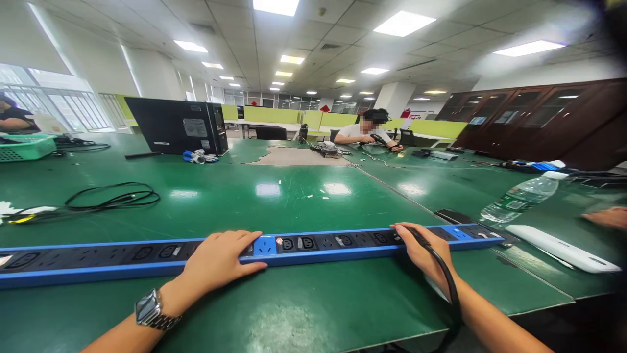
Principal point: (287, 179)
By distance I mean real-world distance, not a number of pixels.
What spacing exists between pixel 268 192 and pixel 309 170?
34.0 cm

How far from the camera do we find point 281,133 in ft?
6.75

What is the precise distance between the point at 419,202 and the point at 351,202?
30.1cm

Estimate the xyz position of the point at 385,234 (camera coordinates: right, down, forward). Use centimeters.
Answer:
(22.8, 16.8, 35.7)

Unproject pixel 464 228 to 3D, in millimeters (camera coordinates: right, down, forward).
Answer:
(475, 171, 410)

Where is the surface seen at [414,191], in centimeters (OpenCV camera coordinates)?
(57.9, 7.1, 70.0)

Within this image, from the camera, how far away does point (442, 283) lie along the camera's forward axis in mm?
251

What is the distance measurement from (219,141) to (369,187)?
0.87 m

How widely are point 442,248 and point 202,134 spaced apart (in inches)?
43.33

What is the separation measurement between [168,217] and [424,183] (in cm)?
112.2

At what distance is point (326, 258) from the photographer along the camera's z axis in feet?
0.99

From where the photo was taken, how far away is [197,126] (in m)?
0.83

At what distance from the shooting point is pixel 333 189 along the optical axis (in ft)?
2.07

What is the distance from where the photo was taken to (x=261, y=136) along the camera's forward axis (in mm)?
2018

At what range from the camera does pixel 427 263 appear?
274 millimetres

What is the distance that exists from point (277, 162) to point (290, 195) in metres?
0.42

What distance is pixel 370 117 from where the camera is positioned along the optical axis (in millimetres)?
1581

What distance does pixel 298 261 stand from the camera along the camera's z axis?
29.5cm
